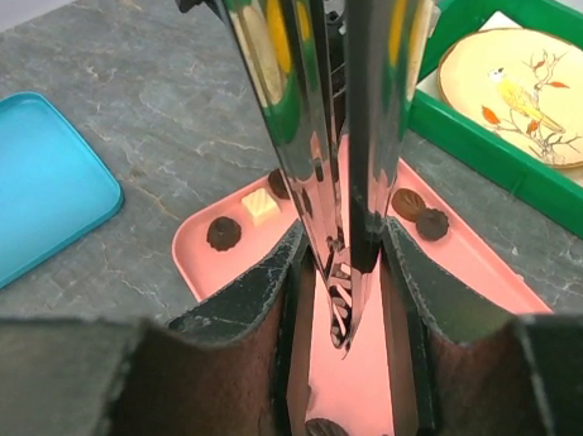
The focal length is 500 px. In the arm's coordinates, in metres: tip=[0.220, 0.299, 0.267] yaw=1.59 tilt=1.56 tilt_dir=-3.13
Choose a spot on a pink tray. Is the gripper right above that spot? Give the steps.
Pink tray: pixel (338, 379)
Spot straight below the gripper: (328, 417)
Error right in the picture ~ 0.006 m
Error up in the picture ~ 0.025 m
Picture right, in the arm's axes = (cos(yaw), sin(yaw)) = (cos(1.59), sin(1.59)) = (-0.019, 1.000)
Picture up, in the arm's axes = (-sin(yaw), cos(yaw)) = (-1.000, -0.019)
Move = error right * picture right + error up * picture up = 0.006 * (-0.019, 1.000) + 0.025 * (-1.000, -0.019) = (-0.025, 0.006) m
Goal = tip + move = (0.220, 0.299) + (-0.025, 0.006) = (0.195, 0.305) m
Distance to move = sqrt((-0.025)**2 + 0.006**2) = 0.026 m
Lined up (within 0.02 m)? 0.026 >= 0.02, so no
